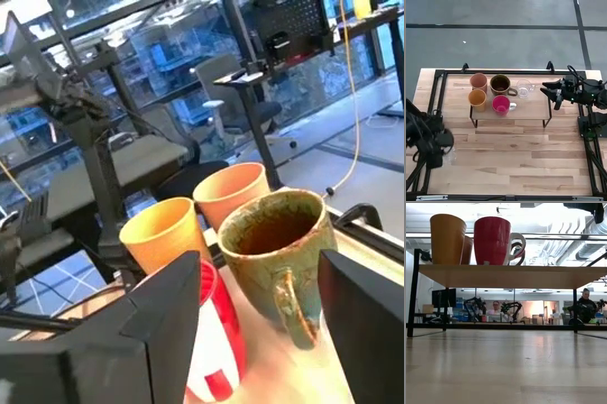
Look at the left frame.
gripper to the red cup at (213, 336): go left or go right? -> Relative to my fingers, the red cup at (213, 336) is on my left.
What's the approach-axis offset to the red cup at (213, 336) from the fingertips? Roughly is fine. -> In the pointing direction, the distance still to close between the jaws and the red cup at (213, 336) is 14 cm.
